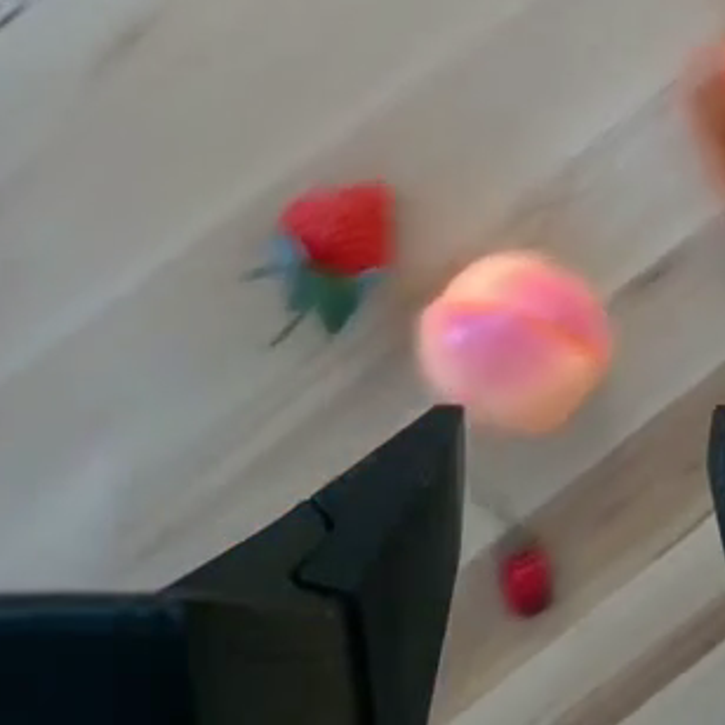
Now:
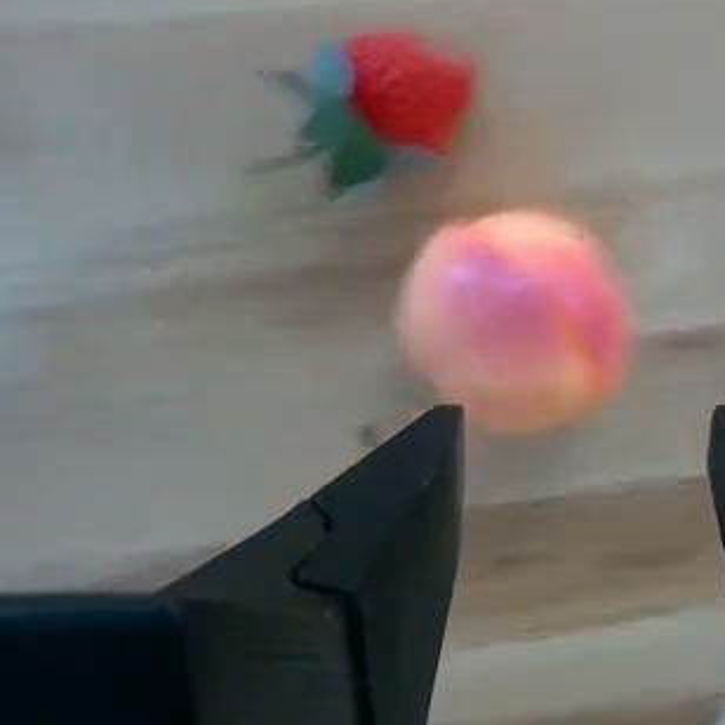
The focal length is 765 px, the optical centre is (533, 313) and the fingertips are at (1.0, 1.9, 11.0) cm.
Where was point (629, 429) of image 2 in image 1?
[644, 367]
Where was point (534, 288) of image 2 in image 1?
[511, 316]
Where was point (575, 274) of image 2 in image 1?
[537, 287]
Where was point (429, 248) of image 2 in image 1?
[423, 327]
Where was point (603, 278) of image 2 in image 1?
[560, 276]
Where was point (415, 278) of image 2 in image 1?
[425, 355]
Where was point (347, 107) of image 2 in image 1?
[310, 269]
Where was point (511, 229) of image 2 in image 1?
[474, 280]
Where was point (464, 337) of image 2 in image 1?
[480, 378]
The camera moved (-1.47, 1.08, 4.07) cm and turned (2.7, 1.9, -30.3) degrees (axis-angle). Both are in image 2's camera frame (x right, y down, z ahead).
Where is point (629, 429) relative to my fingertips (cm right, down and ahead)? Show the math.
Match in image 1: (644, 367)
Lens distortion: small
With the camera's turn undone = (644, 367) rotated by (-2.7, -1.9, 30.3) degrees = (568, 444)
Shift in x = 568 - 629 = -61 px
Pixels from centre = 568 - 533 = 35 px
Depth = (focal length · move right - pixels from centre · move ahead) / shift = (765 · (-1.47) - 35 · 4.07) / (-61) = (-1124.55 - 142.45) / (-61) = -1267 / (-61) = 20.8 cm
Right of the camera = (x - centre x) · depth / focal length = (629 - 533) · 20.8 / 765 = 2.6 cm
Down from the camera = (y - centre y) · depth / focal length = (429 - 313) · 20.8 / 765 = 3.2 cm
Offset = (right, down, depth) - fingertips = (2.6, 3.2, 20.8) - (1.0, 1.9, 11.0) = (1.6, 1.3, 9.8) cm
Between the fingers? no
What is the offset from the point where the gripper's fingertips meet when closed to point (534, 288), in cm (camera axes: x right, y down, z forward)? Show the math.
Match in image 1: (511, 316)
Lens distortion: small
With the camera's turn undone = (511, 316) rotated by (-2.7, -1.9, 30.3) degrees = (479, 332)
Shift in x = 479 - 534 = -55 px
Pixels from centre = 479 - 533 = -54 px
Depth = (focal length · move right - pixels from centre · move ahead) / shift = (765 · (-1.47) - (-54) · 4.07) / (-55) = (-1124.55 - (-219.78)) / (-55) = -904.77 / (-55) = 16.5 cm
Right of the camera = (x - centre x) · depth / focal length = (534 - 533) · 16.5 / 765 = 0.0 cm
Down from the camera = (y - centre y) · depth / focal length = (288 - 313) · 16.5 / 765 = -0.5 cm
Offset = (right, down, depth) - fingertips = (0.0, -0.5, 16.5) - (1.0, 1.9, 11.0) = (-1.0, -2.4, 5.5) cm
Between the fingers? no
